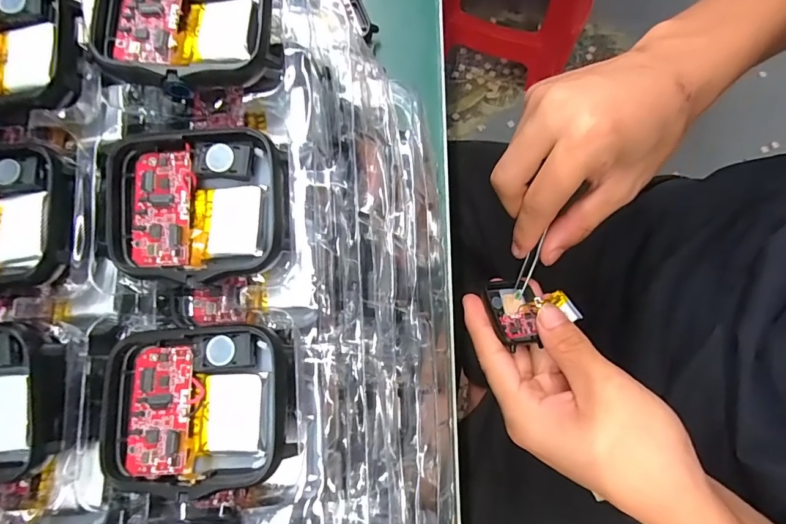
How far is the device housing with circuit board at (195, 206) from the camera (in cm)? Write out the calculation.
Edges: (104, 206), (285, 206)
Physical size ≈ 4.6 cm
Size in the image = 285 - 104 = 181 px
Focal length ≈ 420 px
Depth = focal length · physical size / size in the image = 420 · 4.6 / 181 = 10.7 cm
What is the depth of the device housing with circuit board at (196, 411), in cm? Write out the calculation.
Edges: (103, 401), (293, 401)
Physical size ≈ 4.6 cm
Size in the image = 293 - 103 = 190 px
Depth = focal length · physical size / size in the image = 420 · 4.6 / 190 = 10.2 cm
